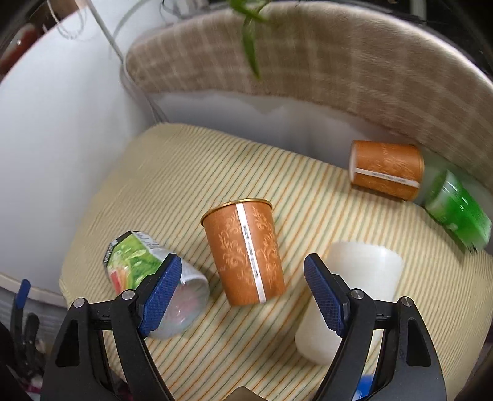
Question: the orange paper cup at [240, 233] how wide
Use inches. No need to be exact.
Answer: 2 inches

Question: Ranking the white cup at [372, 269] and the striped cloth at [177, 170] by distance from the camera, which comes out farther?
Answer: The striped cloth

